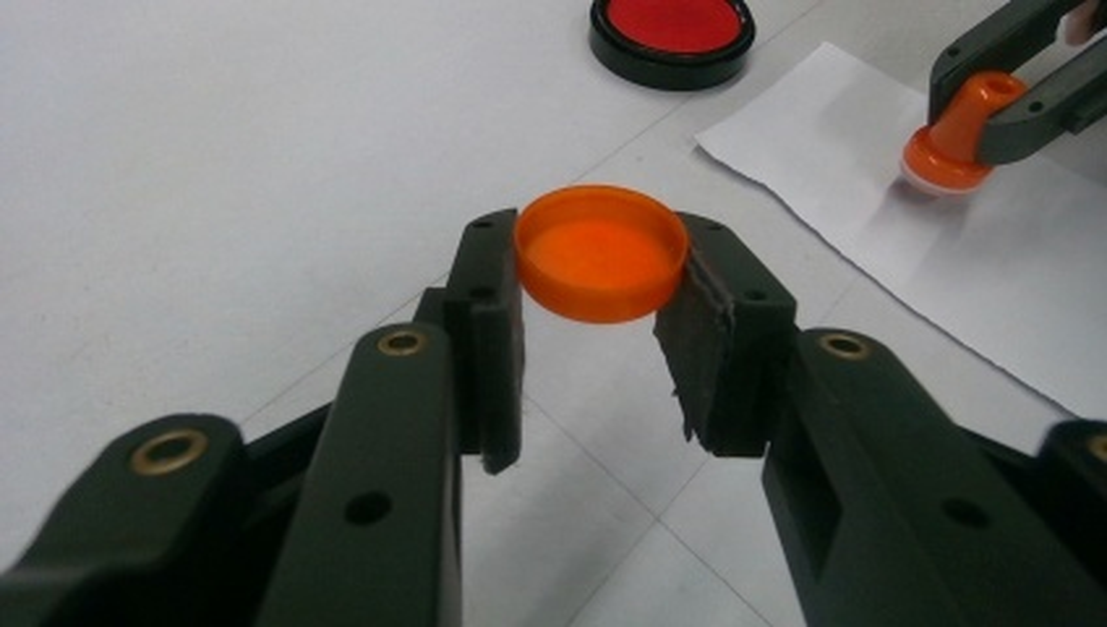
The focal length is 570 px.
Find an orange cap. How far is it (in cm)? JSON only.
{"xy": [601, 252], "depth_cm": 9.8}
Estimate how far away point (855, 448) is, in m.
0.060
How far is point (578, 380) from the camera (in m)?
0.158
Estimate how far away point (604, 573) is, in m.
0.131
